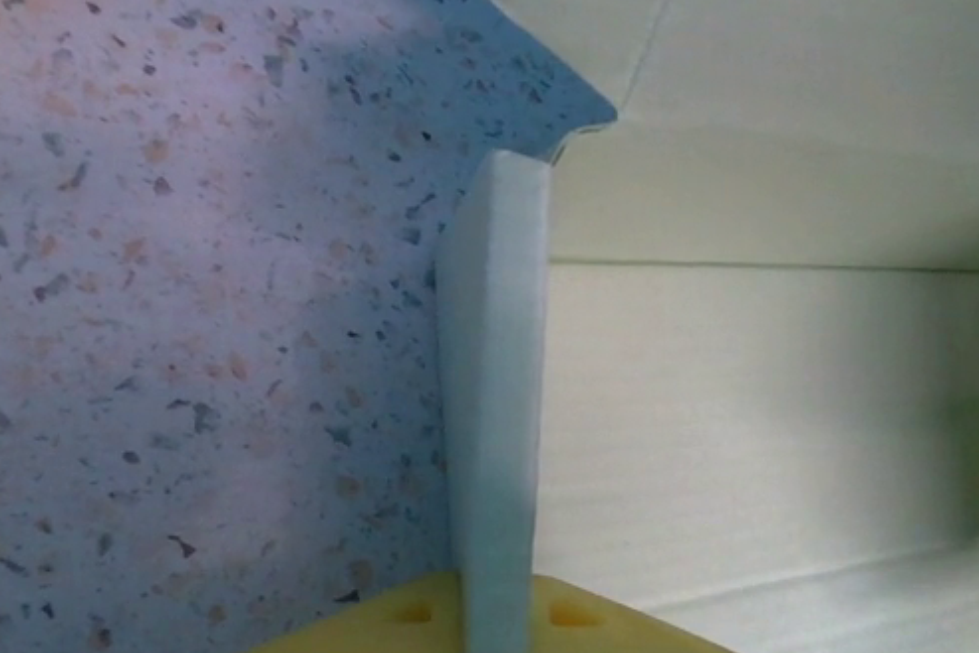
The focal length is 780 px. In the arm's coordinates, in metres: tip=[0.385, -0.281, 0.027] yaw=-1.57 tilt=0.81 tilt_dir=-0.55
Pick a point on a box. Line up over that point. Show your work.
Box: pixel (753, 332)
Where the gripper would land: (447, 600)
Error right in the picture ≈ 0.060 m
Error up in the picture ≈ 0.042 m
Picture right, in the arm's axes = (cos(yaw), sin(yaw)) = (cos(-1.57), sin(-1.57)) = (0.001, -1.000)
Picture up, in the arm's axes = (-sin(yaw), cos(yaw)) = (1.000, 0.001)
Move = error right * picture right + error up * picture up = 0.060 * (0.001, -1.000) + 0.042 * (1.000, 0.001) = (0.042, -0.060) m
Target = tip + move = (0.385, -0.281) + (0.042, -0.060) = (0.427, -0.341) m
Distance to move = sqrt(0.042^2 + (-0.060)^2) = 0.073 m
Lined up already (within 0.02 m)? 0.073 >= 0.02, so no
